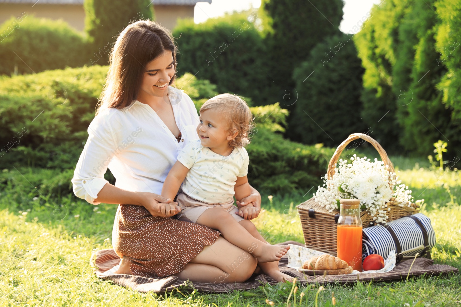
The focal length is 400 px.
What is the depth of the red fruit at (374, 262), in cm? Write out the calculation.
Opposite edges: (362, 264), (384, 264)
True span ≈ 14.5 cm
Apparent span = 384 − 362 = 22 px
Depth = focal length × true span / apparent span = 400 × 14.5 / 22 = 263.6 cm
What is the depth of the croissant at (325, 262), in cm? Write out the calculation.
Opposite edges: (302, 265), (348, 265)
True span ≈ 29.0 cm
Apparent span = 348 − 302 = 46 px
Depth = focal length × true span / apparent span = 400 × 29.0 / 46 = 252.2 cm
